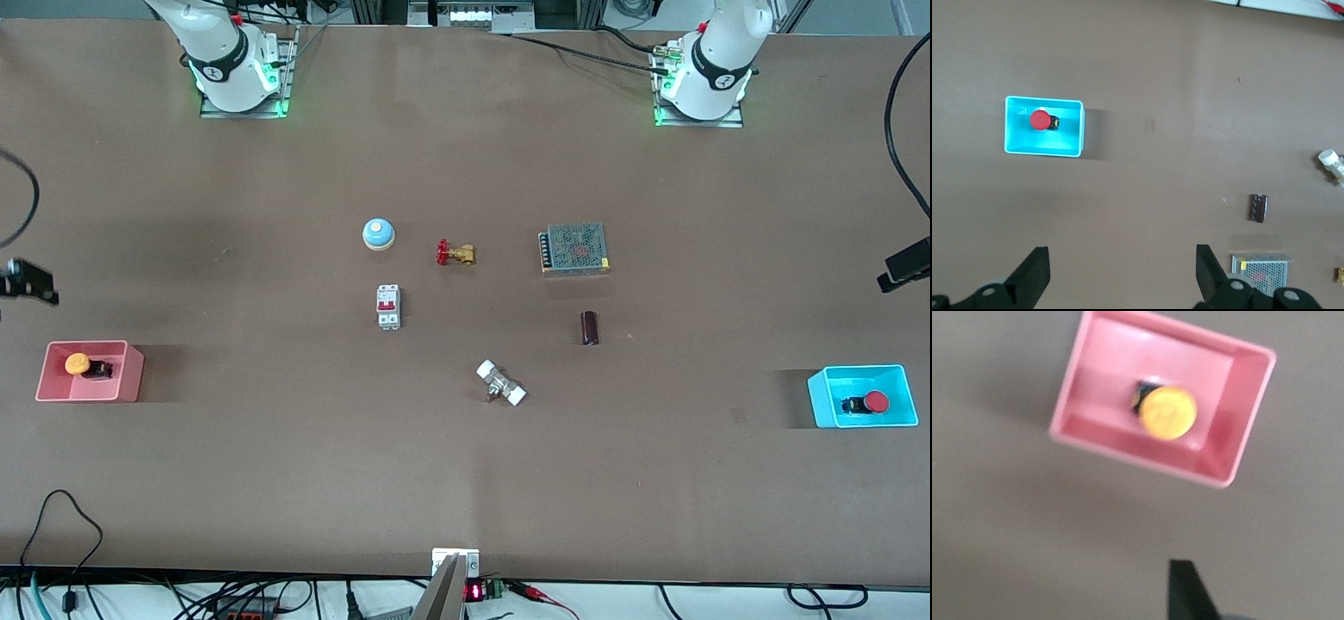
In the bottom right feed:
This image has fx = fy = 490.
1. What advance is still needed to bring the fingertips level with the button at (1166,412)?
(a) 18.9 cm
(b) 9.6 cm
a
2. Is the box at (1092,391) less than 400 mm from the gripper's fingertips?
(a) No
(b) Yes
b
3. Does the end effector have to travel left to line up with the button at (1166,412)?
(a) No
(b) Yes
a
